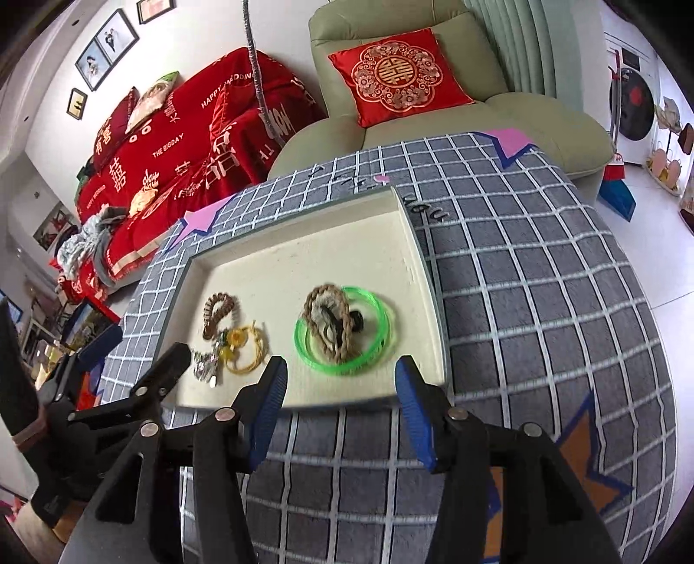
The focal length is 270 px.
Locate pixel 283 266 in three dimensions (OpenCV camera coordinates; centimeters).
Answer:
(-6.1, -3.3, 28.5)

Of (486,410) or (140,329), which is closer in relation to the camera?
(486,410)

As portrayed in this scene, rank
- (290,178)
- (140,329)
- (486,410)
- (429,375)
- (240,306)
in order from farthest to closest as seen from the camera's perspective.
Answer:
(290,178)
(140,329)
(240,306)
(429,375)
(486,410)

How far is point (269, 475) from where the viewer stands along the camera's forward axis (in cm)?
16.4

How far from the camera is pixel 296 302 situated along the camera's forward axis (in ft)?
0.82

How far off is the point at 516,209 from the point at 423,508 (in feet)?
0.92

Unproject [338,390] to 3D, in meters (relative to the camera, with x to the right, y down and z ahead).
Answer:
(-0.001, 0.069, 0.188)

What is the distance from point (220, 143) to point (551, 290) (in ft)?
2.98

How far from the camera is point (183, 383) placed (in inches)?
9.54

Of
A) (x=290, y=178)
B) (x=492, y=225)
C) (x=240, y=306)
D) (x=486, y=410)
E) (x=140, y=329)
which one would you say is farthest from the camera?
(x=290, y=178)

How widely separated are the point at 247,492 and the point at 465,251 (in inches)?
10.86

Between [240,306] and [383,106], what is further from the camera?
[383,106]

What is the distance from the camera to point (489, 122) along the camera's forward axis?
511 mm

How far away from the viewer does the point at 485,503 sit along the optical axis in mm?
40

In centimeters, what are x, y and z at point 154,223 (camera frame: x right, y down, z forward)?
(-87.9, -34.6, 100.8)

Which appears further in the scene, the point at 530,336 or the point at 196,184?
the point at 196,184

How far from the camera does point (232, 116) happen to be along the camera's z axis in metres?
0.79

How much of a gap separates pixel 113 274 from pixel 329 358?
70.87 inches

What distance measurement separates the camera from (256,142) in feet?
2.36

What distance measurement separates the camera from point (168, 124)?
1.10m

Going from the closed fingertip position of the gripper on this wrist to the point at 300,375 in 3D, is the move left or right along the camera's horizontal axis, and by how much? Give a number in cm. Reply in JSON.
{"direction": "left", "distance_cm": 3.2}

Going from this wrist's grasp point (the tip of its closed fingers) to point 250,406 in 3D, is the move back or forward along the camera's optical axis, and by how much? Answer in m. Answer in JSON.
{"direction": "back", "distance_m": 0.047}

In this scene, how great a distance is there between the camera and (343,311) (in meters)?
0.19

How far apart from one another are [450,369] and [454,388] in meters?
0.01

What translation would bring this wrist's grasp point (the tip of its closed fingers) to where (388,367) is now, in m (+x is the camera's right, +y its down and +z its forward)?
(0.034, 0.015, 0.056)

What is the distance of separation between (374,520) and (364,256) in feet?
0.73

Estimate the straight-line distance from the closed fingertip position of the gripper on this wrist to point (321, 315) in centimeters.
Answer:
7.9
